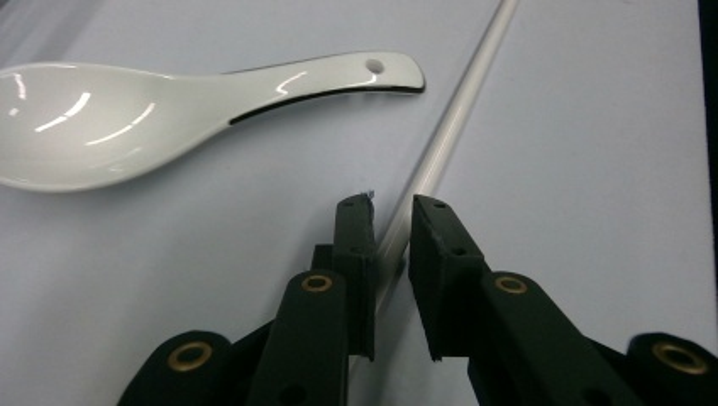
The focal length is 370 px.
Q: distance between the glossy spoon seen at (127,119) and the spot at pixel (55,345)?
The estimated distance from the spot at pixel (55,345) to the glossy spoon seen at (127,119) is 6.8 centimeters.
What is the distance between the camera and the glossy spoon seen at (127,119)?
The glossy spoon seen at (127,119) sits 11.3 centimeters from the camera.
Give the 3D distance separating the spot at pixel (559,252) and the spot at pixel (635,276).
The distance separating the spot at pixel (559,252) and the spot at pixel (635,276) is roughly 2.6 centimeters.
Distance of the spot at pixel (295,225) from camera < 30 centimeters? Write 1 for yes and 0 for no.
1
